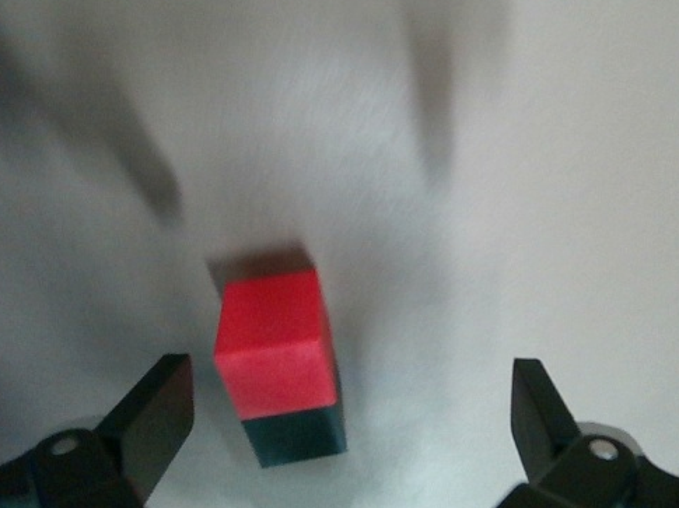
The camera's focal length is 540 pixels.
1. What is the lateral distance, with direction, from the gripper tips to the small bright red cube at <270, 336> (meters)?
0.025 left
